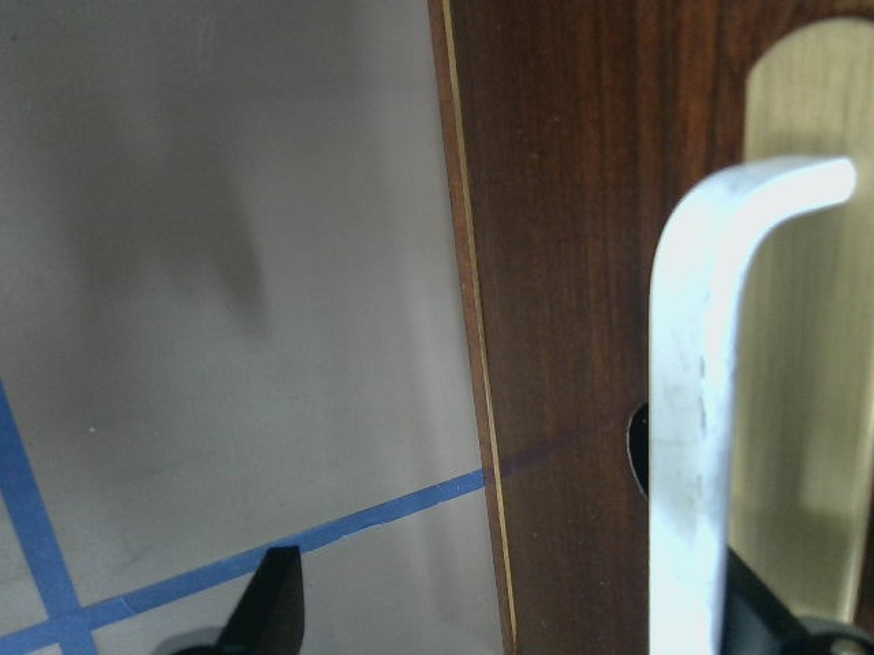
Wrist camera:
Left or right of the gripper: the white bar handle at x=695, y=408? Answer: Right
